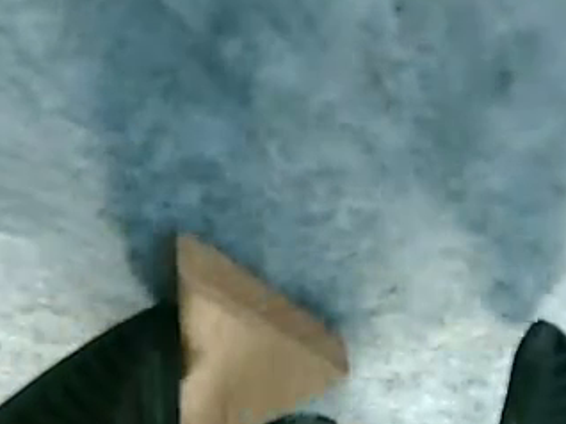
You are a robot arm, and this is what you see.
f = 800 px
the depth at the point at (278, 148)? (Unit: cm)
9.5 centimetres

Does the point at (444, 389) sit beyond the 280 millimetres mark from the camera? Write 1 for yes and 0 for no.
0

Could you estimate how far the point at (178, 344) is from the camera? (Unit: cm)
11.4 centimetres

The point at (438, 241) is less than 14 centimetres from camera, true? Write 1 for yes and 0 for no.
1

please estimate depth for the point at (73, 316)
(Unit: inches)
4.5 inches

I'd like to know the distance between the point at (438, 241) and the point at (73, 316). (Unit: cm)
5.2 centimetres

